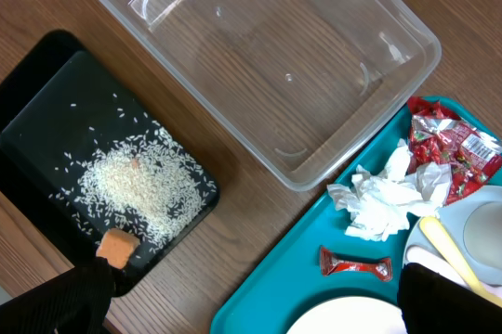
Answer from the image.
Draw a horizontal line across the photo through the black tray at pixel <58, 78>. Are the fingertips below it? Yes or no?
yes
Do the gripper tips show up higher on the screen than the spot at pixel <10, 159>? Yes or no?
no
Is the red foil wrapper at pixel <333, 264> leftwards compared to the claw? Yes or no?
no
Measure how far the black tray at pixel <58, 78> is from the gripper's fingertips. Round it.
40 centimeters
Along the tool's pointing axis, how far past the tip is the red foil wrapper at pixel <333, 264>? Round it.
19 centimeters
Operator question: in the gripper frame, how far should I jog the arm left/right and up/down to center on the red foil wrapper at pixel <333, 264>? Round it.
right: 9 centimeters; down: 18 centimeters
